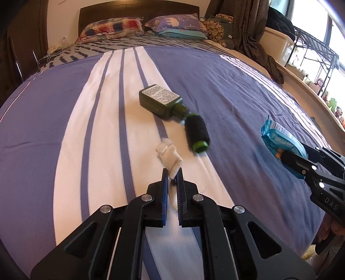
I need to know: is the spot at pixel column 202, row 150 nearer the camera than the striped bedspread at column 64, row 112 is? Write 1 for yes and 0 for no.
1
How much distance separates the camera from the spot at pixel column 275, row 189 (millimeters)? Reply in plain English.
The spot at pixel column 275, row 189 sits about 132 millimeters away.
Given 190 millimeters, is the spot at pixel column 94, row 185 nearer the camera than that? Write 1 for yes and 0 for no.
1
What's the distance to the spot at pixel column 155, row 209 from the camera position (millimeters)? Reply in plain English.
71 millimeters from the camera.
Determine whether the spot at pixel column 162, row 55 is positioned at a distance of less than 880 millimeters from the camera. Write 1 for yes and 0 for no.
1
